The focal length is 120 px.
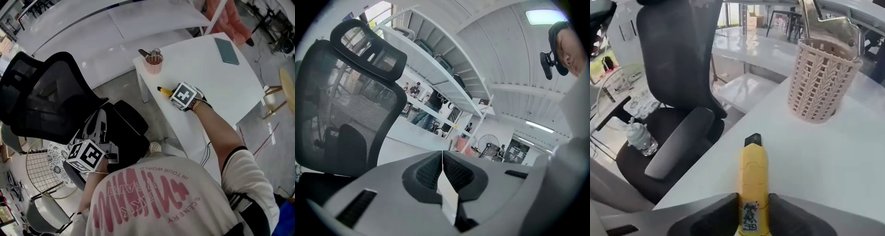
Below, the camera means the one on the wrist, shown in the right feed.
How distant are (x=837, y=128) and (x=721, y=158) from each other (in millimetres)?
186

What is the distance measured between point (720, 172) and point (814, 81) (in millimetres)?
159

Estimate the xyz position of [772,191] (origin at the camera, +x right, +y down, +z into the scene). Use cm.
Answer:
(3.7, 7.8, 11.0)

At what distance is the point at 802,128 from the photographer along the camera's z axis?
0.16 meters

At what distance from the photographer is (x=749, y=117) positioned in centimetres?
18.5

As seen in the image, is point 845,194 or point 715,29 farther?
point 715,29

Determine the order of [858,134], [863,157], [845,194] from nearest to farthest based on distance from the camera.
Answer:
[845,194] < [863,157] < [858,134]

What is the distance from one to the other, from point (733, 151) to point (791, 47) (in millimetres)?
1184

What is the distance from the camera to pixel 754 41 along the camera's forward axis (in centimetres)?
107.1

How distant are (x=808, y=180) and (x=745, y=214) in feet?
0.27

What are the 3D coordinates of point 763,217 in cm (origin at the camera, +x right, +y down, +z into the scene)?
(2.0, 8.5, 8.0)

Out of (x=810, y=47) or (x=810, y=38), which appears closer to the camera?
(x=810, y=47)

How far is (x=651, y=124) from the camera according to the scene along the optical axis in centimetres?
60.5

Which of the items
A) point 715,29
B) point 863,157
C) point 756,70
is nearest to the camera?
point 863,157

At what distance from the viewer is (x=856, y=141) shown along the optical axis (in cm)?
13.5

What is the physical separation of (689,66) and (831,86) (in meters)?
0.49

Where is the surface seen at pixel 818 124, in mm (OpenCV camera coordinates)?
(127, 8, 163)

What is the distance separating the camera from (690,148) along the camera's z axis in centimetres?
28.9

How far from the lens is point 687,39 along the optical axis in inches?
16.22

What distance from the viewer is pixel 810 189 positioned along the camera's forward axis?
104mm

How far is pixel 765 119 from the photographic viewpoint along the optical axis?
17.9 cm

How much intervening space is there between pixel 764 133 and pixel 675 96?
55.8cm
